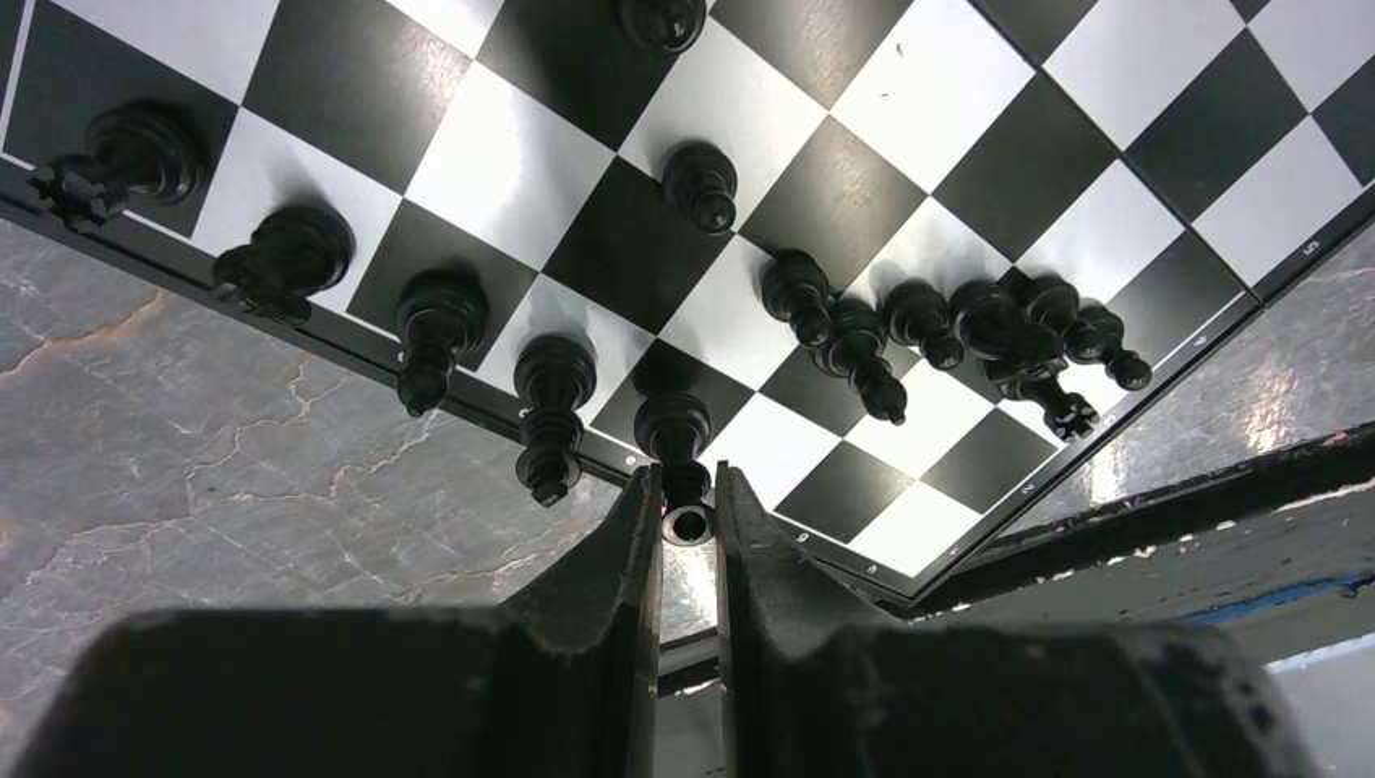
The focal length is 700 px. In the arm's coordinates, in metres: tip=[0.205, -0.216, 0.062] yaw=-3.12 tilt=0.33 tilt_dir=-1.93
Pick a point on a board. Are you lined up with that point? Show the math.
Board: pixel (959, 73)
Where the gripper would land: (678, 418)
Error right in the image ≈ 0.061 m
Error up in the image ≈ 0.075 m
Image right, in the arm's axes = (cos(yaw), sin(yaw)) = (cos(-3.12), sin(-3.12)) = (-1.000, -0.022)
Image up, in the arm's axes = (-sin(yaw), cos(yaw)) = (0.022, -1.000)
Move = error right × image right + error up × image up = 0.061 × (-1.000, -0.022) + 0.075 × (0.022, -1.000) = (-0.059, -0.076) m
Target = tip + move = (0.205, -0.216) + (-0.059, -0.076) = (0.146, -0.292) m
Length of the move = √((-0.059)² + (-0.076)²) = 0.096 m
Lined up (within 0.02 m)? 0.096 ≥ 0.02, so no
